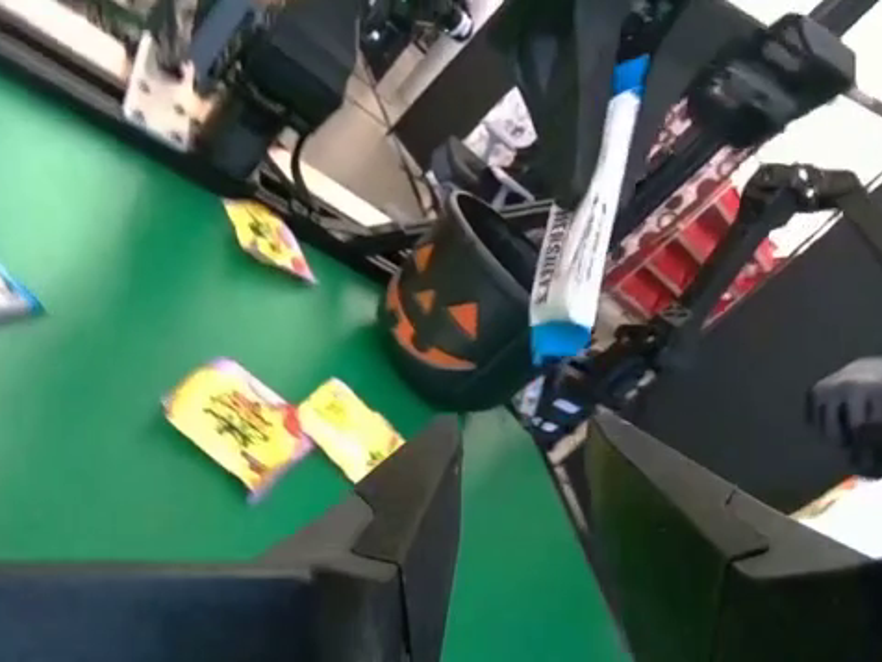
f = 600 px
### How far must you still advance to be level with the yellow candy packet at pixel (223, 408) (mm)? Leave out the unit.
206

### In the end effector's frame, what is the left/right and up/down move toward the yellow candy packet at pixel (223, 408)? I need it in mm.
left 153, down 97

